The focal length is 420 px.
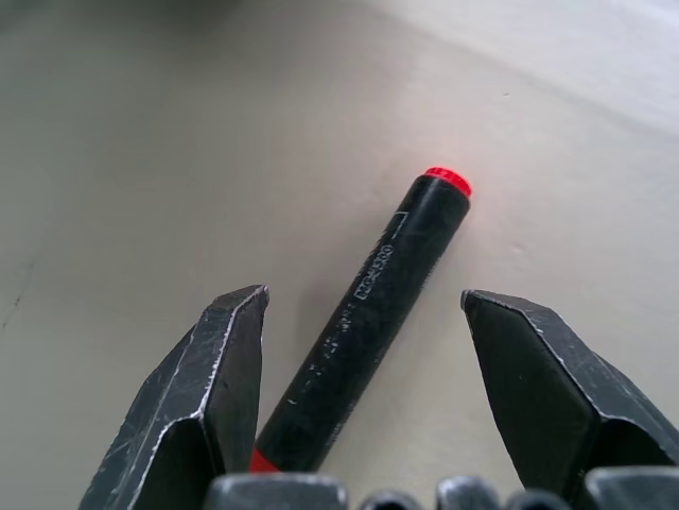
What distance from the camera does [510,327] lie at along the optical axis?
8.0 centimetres

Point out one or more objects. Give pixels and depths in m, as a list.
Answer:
- red marker (371, 309): 0.116 m

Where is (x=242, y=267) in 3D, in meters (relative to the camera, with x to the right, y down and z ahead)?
(-0.029, 0.004, 0.135)

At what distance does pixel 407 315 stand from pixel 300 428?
43 mm

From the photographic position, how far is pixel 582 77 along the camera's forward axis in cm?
15.6

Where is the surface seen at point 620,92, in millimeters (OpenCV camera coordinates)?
(107, -60, 155)

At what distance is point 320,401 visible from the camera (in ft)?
0.37

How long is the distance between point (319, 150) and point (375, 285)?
55 millimetres

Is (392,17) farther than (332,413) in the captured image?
Yes

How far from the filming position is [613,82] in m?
0.16

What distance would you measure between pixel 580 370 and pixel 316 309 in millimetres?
81

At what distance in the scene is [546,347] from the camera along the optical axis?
0.224ft

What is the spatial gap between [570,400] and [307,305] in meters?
0.08

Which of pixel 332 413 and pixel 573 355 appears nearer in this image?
pixel 573 355

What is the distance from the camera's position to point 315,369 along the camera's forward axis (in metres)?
0.11

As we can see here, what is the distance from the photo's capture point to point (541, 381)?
0.07 meters

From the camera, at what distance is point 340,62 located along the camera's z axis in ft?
0.51

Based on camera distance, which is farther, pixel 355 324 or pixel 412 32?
pixel 412 32
